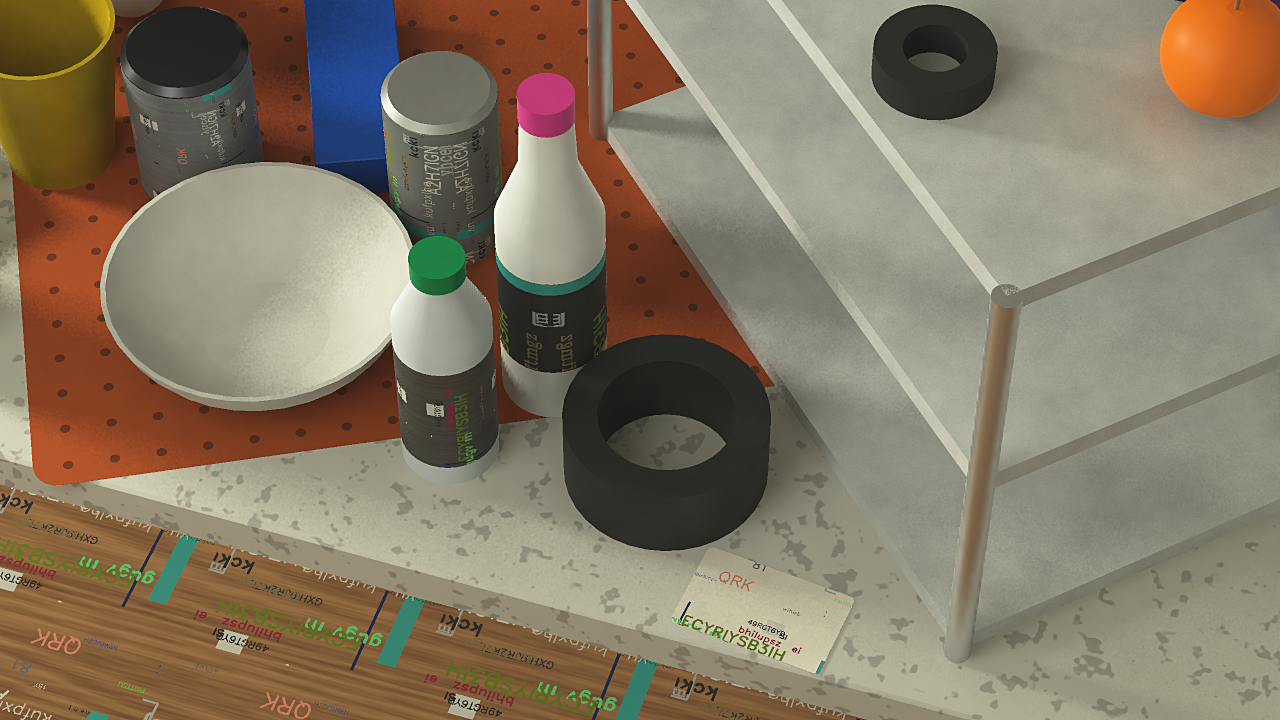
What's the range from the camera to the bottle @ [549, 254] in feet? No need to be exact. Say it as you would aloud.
Five feet.
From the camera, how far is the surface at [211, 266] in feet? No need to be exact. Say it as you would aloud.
Six feet.
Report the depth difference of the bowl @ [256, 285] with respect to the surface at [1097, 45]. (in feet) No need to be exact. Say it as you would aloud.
One foot.
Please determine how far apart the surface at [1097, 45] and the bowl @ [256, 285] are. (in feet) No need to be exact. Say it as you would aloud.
Two feet.
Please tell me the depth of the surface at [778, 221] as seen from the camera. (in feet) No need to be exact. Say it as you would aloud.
Six feet.
